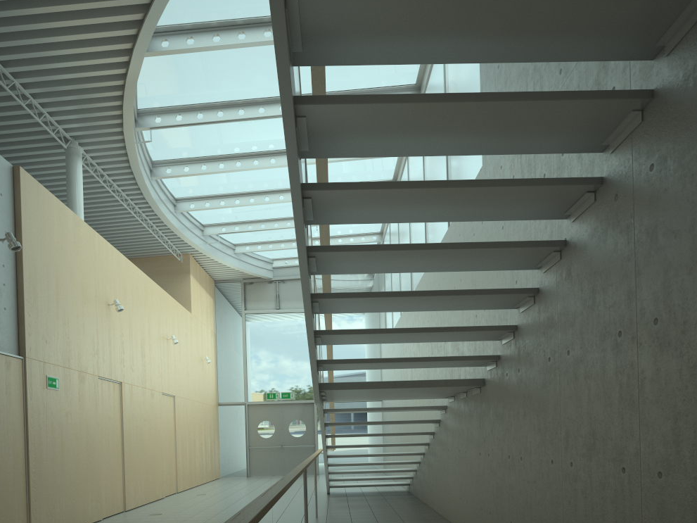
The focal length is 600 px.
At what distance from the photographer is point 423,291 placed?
407cm

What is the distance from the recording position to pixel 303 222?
331 cm

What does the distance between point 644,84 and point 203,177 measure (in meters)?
9.94

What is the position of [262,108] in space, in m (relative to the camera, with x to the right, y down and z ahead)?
(-1.27, -2.16, 9.91)

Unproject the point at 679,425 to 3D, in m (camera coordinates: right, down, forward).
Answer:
(1.33, 0.63, 2.31)

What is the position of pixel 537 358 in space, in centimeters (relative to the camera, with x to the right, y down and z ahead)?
(128, 63, 402)

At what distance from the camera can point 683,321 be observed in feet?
7.84

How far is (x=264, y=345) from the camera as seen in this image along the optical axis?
17.3 m

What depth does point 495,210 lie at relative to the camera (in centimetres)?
354

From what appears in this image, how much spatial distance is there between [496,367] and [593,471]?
2.02 meters

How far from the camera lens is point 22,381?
6345 millimetres

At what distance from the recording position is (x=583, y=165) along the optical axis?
3517 millimetres

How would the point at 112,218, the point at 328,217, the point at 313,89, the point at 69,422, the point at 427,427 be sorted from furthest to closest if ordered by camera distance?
the point at 112,218
the point at 427,427
the point at 69,422
the point at 313,89
the point at 328,217

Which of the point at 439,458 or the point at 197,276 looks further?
the point at 197,276

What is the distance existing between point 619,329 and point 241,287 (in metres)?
15.4

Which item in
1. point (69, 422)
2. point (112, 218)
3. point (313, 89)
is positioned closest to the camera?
point (313, 89)

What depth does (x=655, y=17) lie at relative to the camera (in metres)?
2.61

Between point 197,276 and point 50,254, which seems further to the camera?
point 197,276

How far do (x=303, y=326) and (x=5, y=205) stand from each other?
1122 cm

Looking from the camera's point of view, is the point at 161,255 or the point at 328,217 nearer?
the point at 328,217

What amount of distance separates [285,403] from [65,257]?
10.0 m

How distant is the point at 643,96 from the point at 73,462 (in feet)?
23.3

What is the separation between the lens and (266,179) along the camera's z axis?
488 inches
